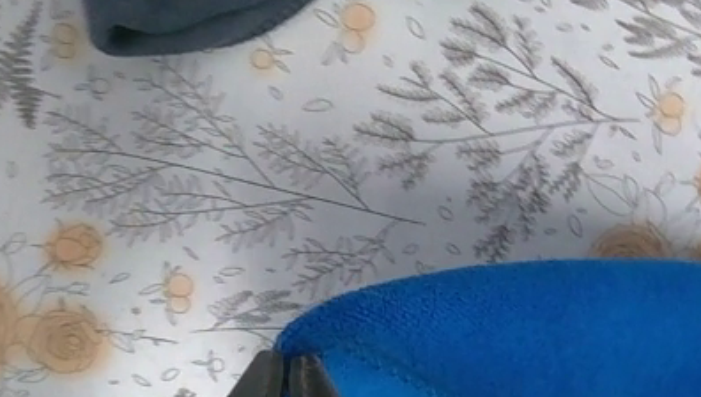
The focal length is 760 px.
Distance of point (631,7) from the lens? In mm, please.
Roughly 333 mm.
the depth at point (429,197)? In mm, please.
Close to 322 mm.
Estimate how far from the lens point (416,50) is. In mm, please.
320 mm from the camera.
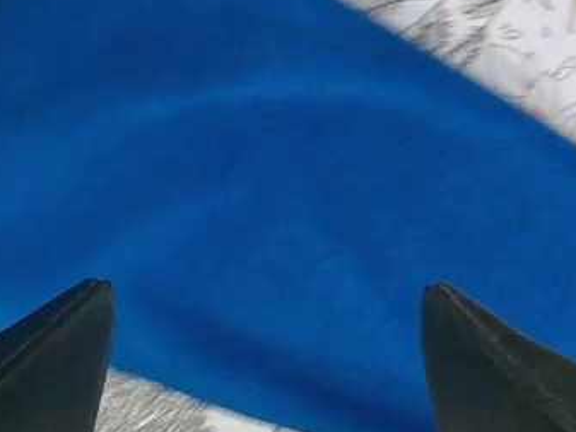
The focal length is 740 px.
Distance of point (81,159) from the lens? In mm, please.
Roughly 224 mm.
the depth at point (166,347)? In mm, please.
Close to 261 mm.
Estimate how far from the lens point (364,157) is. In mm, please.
255 mm from the camera.
